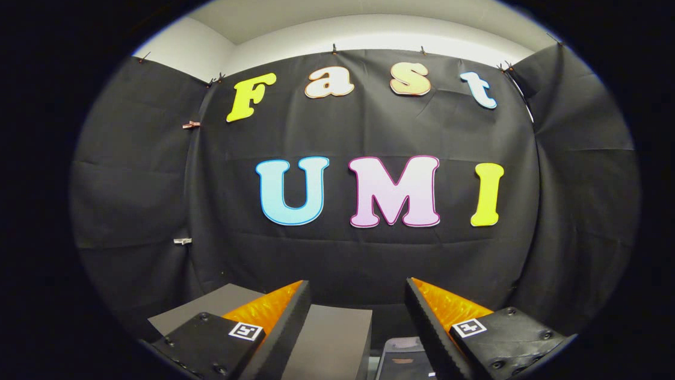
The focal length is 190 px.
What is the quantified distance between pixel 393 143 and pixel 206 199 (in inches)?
38.59

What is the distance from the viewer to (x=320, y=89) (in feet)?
2.621

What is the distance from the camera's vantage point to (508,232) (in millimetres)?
642

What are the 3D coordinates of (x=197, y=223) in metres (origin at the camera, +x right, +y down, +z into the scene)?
(-0.761, 0.190, 0.813)

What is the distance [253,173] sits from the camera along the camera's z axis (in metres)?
0.817

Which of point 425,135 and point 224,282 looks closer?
point 425,135

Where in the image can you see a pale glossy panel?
[404,368]

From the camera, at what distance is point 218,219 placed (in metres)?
0.840

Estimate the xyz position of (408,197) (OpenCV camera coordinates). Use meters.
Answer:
(0.278, 0.031, 0.731)

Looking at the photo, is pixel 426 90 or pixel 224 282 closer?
pixel 426 90

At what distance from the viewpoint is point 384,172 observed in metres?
0.745

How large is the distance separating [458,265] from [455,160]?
53.9 cm

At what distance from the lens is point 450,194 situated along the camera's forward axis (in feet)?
2.297

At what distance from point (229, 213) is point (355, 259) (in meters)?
0.639

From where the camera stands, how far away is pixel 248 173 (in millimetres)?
821

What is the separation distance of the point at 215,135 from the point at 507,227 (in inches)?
62.96

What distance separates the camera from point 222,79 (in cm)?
88.7
